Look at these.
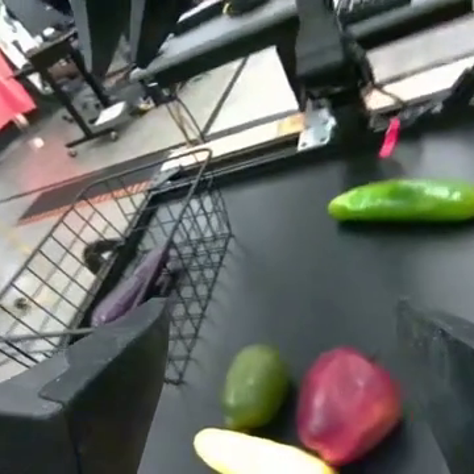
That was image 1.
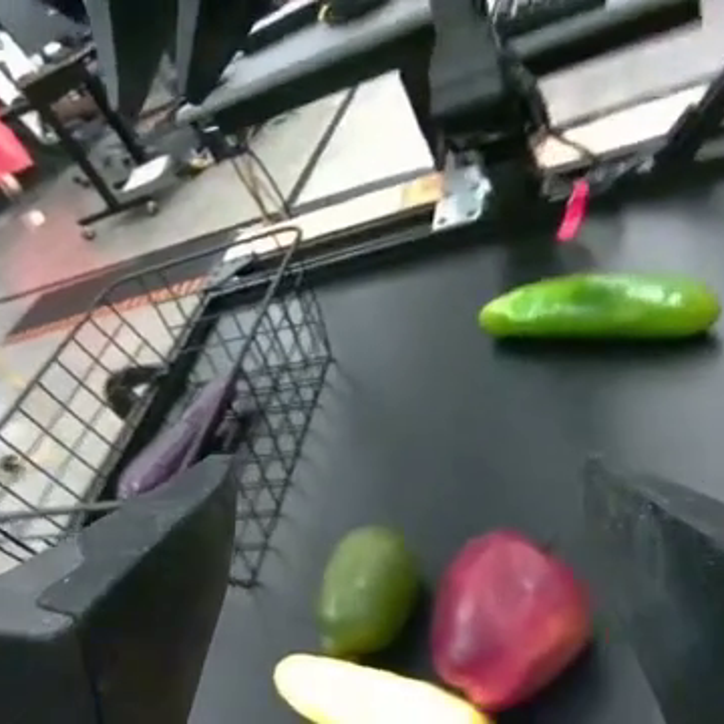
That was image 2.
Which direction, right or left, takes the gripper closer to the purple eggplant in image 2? left
